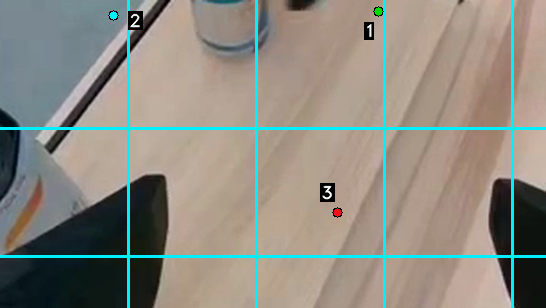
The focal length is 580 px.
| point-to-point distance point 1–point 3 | 16.3 cm. |
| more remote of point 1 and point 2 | Point 2. |
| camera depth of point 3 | 36.8 cm. |
